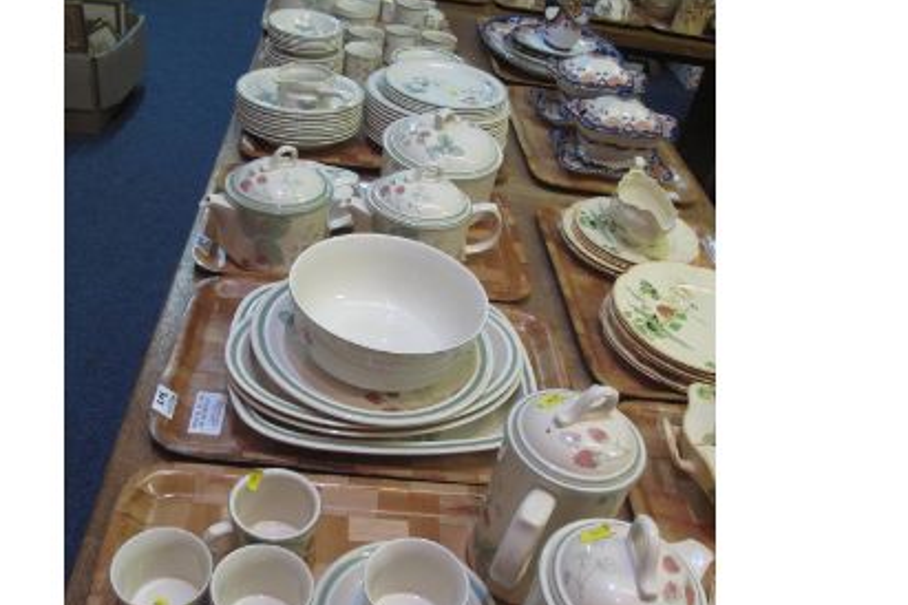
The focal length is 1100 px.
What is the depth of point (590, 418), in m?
0.97
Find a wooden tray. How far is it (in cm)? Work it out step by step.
Location: (255, 447)
Edges: (162, 380), (568, 385)
Size in pixels = sqrt((568 - 162)^2 + (385 - 380)^2) = 406 px
Physical size: about 46.0 cm
Distance = focal length * physical size / size in pixels = 1100 * 46.0 / 406 = 124.6 cm
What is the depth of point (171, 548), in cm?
100.6
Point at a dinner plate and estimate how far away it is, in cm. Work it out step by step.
Location: (347, 396)
Edges: (252, 347), (471, 402)
Size in pixels = sqrt((471 - 252)^2 + (402 - 347)^2) = 226 px
Physical size: about 24.3 cm
Distance = focal length * physical size / size in pixels = 1100 * 24.3 / 226 = 118.3 cm
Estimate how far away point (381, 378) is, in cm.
115.8
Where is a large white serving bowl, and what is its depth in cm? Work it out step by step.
Location: (385, 310)
Edges: (290, 290), (480, 330)
Size in pixels = sqrt((480 - 290)^2 + (330 - 290)^2) = 194 px
Physical size: about 22.5 cm
Distance = focal length * physical size / size in pixels = 1100 * 22.5 / 194 = 127.6 cm
